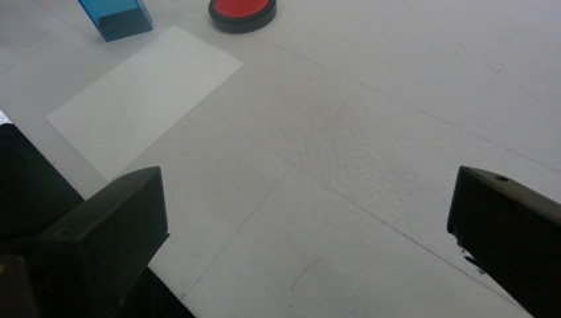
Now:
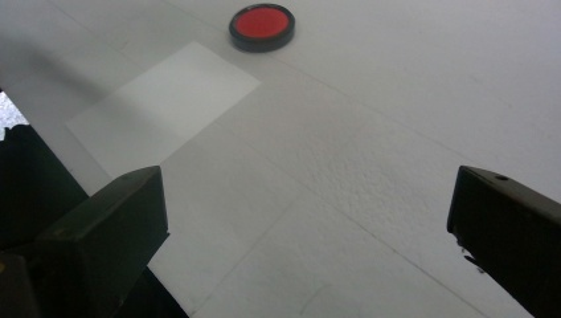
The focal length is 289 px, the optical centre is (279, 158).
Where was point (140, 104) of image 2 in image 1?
[122, 92]
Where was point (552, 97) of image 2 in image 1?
[542, 58]
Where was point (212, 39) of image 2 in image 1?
[192, 22]
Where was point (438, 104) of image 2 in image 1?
[425, 73]
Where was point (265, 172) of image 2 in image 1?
[250, 153]
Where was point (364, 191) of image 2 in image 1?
[352, 165]
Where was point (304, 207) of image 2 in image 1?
[292, 185]
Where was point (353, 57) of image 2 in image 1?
[337, 31]
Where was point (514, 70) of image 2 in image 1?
[502, 34]
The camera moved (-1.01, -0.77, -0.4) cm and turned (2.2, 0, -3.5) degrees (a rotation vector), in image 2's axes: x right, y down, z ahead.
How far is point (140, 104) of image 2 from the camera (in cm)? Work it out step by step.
Same point in image 1: (122, 92)
Lens distortion: small
Corrected for the turn = (122, 92) rotated by (-2.2, 0, 3.5) degrees = (127, 94)
Parallax in x = 127 - 140 = -13 px
Pixels from centre = 127 - 279 = -152 px
Depth = (focal length * move right - pixels from centre * move ahead) / parallax = (289 * (-1.01) - (-152) * (-0.4)) / (-13) = (-291.89 - 60.8) / (-13) = -352.69 / (-13) = 27.1 cm
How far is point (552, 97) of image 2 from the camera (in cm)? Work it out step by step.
Same point in image 1: (542, 58)
Lens distortion: small
Corrected for the turn = (542, 58) rotated by (-2.2, 0, 3.5) degrees = (544, 86)
Parallax in y = 86 - 97 = -11 px
Pixels from centre = 86 - 158 = -72 px
Depth = (focal length * move down - pixels from centre * move ahead) / parallax = (289 * (-0.77) - (-72) * (-0.4)) / (-11) = (-222.53 - 28.8) / (-11) = -251.33 / (-11) = 22.8 cm
